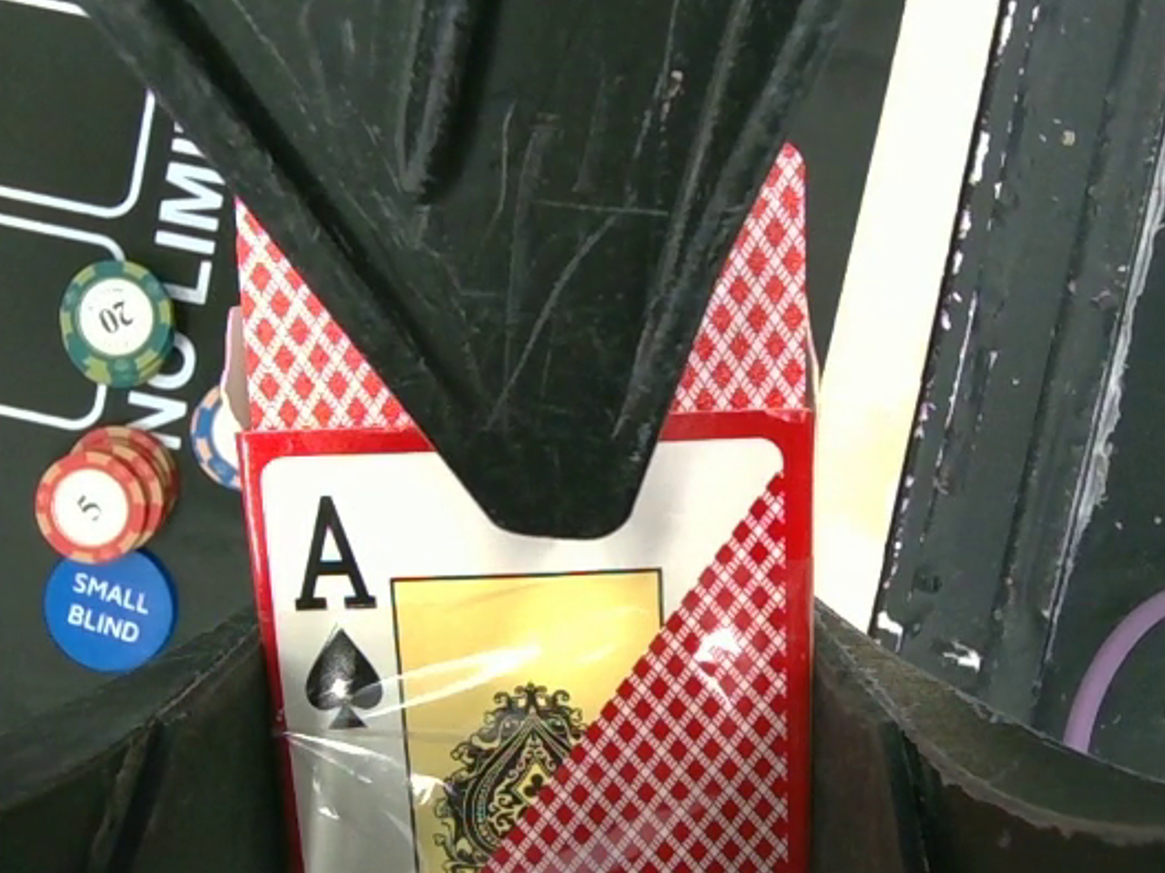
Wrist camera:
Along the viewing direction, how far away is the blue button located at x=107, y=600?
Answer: 34.7 centimetres
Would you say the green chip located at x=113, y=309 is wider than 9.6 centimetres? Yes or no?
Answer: no
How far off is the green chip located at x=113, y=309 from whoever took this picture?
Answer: 33.0 centimetres
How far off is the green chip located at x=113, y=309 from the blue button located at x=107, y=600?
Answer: 10.7 centimetres
